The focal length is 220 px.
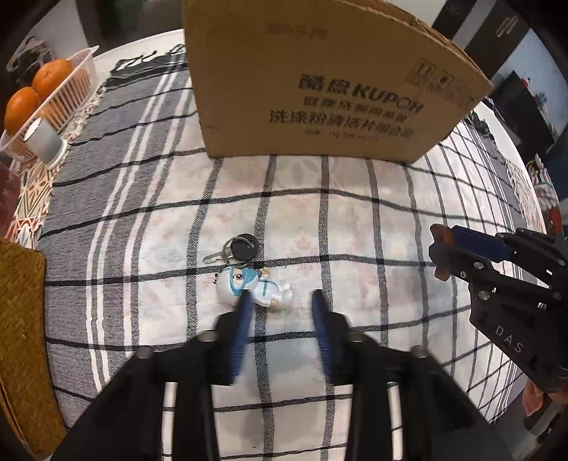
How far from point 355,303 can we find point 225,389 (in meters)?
0.125

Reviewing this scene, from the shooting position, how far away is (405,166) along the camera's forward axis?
0.214 meters

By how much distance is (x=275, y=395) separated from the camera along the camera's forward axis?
13.8cm

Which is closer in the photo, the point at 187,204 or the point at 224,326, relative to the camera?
the point at 224,326

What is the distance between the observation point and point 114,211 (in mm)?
158

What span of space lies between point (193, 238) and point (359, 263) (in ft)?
0.449

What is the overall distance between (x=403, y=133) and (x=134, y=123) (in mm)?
289

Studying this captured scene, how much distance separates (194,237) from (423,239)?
21.7cm

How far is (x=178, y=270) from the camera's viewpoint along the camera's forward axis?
15.5 cm

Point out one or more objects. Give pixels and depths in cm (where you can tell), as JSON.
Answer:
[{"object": "grey cup", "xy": [44, 138]}, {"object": "woven mat", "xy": [22, 337]}, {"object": "black key", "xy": [241, 248], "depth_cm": 16.0}]

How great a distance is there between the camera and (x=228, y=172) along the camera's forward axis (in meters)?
0.181

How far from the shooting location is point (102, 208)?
15.7 centimetres

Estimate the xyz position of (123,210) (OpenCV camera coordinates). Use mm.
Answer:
(-144, -28, 160)

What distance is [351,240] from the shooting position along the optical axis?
180mm

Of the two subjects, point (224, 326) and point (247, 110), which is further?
point (247, 110)

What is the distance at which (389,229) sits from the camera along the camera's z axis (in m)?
0.188

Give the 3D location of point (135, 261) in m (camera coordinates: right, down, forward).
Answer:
(-0.121, 0.016, 0.151)
